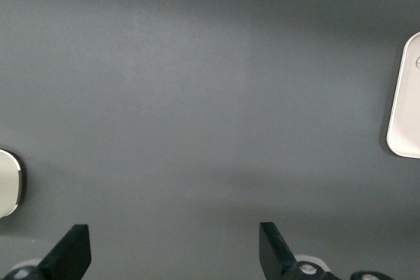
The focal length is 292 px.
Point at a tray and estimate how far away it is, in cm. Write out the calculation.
Pixel: (411, 99)
Endpoints: (409, 39), (409, 157)
Span in the image = 157 − 39 = 118 px
Real span ≈ 21.0 cm
Depth = focal length × real span ÷ span in the image = 292 × 21.0 ÷ 118 = 52.0 cm
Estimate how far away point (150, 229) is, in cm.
57.4
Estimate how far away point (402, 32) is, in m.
0.507
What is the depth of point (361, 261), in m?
0.557
